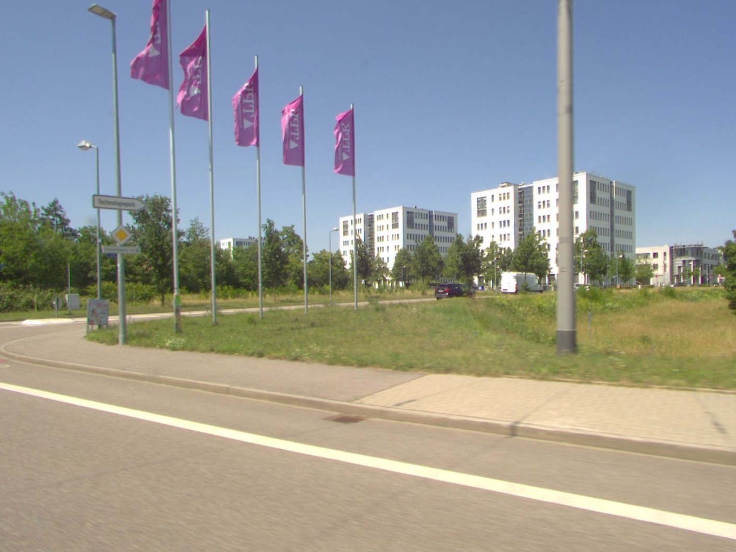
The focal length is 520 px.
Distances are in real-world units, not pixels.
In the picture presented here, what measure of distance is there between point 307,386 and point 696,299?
83918 mm

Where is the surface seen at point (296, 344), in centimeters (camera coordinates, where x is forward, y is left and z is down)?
(1336, 181, 170)

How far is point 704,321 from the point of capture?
43.2m

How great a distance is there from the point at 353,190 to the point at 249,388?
79.0ft

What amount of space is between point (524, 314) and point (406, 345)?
27024 millimetres

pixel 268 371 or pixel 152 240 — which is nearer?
pixel 268 371

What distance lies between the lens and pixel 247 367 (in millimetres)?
10347

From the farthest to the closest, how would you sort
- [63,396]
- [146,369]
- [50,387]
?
[146,369]
[50,387]
[63,396]

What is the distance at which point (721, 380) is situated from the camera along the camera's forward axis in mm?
6897

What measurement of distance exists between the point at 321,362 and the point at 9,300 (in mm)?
36265

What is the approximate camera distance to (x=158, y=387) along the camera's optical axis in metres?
9.02

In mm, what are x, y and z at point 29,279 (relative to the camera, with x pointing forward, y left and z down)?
(43024, 26476, 341)

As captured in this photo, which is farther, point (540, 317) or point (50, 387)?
point (540, 317)

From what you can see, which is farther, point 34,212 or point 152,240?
point 34,212

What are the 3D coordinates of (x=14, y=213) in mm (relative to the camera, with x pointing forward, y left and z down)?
(43176, 27545, -4645)

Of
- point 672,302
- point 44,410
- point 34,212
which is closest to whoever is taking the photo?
point 44,410

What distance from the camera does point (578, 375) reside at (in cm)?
786

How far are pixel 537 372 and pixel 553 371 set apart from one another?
0.89ft

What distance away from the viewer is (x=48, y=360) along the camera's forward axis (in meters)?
12.2

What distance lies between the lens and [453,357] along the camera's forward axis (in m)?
10.1

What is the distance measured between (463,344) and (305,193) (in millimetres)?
17406

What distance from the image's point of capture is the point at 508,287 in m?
54.3

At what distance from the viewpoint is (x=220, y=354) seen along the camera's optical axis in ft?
39.9
